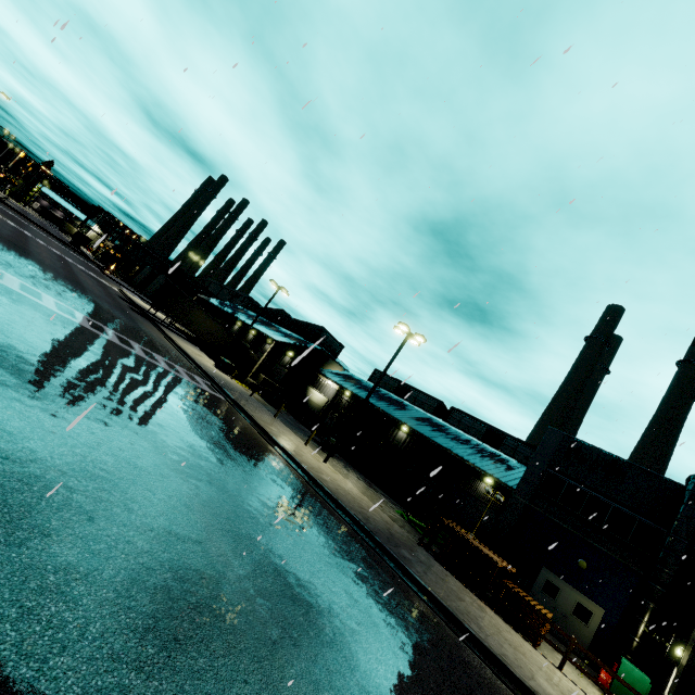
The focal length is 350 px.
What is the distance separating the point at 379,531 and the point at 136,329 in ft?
68.5

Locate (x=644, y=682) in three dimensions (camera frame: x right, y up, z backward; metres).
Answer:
(10.98, -12.38, -12.84)

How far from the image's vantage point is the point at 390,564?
11734 millimetres

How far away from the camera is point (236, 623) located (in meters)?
4.90

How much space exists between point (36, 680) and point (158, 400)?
10.3 m

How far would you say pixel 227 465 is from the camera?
35.0ft

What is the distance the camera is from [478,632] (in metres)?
10.3

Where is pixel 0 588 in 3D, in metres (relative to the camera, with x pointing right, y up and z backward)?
(-3.37, -2.33, -3.37)

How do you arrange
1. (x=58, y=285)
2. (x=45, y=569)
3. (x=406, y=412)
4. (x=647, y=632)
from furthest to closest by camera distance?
(x=406, y=412), (x=58, y=285), (x=647, y=632), (x=45, y=569)

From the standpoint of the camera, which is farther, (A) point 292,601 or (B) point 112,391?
(B) point 112,391

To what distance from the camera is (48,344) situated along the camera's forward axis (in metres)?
10.4

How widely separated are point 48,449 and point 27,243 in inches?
1349

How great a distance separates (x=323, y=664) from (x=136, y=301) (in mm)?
48046

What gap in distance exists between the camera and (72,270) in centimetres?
3222

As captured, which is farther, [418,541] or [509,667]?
[418,541]

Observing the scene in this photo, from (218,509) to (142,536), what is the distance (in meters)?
2.48

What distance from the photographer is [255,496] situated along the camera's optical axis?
9.77 m

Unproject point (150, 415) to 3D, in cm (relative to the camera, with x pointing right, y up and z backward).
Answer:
(-589, -203, -1039)

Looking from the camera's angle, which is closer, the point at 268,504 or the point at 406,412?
the point at 268,504

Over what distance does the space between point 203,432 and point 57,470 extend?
6822mm

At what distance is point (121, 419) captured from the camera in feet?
28.7

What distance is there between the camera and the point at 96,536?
4727mm

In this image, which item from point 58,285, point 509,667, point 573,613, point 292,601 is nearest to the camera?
point 292,601
